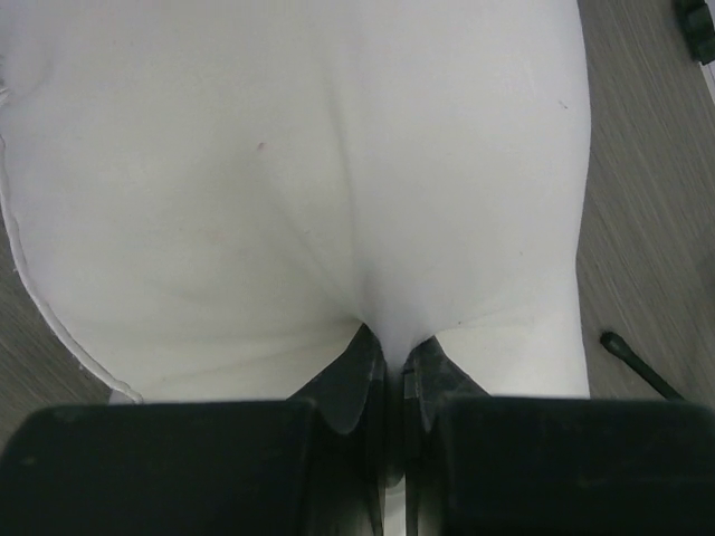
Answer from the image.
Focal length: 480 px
How far is pixel (180, 361) from me, looking through this camera, in m? Format: JSON
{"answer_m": 0.154}
How far does pixel (705, 515) lie from the point of view of this shot, in m? Format: JSON
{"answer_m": 0.027}
For pixel (163, 436) and pixel (711, 192), whose distance to the camera is larger? Format: JSON
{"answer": "pixel (711, 192)"}
Which one's nearer, pixel (675, 57) or pixel (134, 466)? Format: JSON
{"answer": "pixel (134, 466)"}
How far does the camera sit from pixel (6, 439), in m? Format: JSON
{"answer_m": 0.318}
